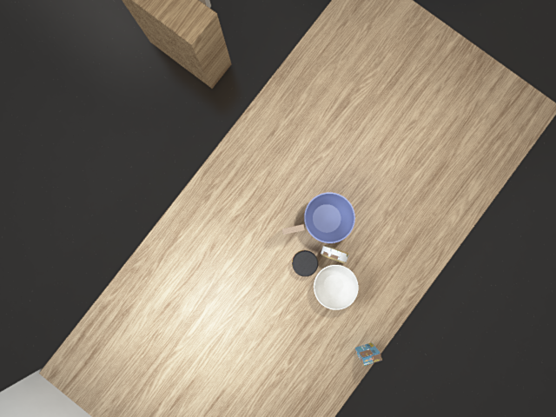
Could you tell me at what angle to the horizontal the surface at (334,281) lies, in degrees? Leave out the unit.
0
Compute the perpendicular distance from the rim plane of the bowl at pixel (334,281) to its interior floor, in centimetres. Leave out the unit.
5.0
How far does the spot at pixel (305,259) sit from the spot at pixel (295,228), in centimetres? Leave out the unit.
13.7
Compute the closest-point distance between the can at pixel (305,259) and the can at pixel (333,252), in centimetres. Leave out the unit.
1.7
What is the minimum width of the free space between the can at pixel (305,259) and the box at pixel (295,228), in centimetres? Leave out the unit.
6.4
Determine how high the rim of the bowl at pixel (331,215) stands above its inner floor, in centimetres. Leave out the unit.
6.9
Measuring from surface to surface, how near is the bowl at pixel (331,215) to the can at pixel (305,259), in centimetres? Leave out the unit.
5.2
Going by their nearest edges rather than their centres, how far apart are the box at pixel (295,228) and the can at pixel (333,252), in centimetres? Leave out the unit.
8.2
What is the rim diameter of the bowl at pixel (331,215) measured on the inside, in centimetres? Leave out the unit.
15.2
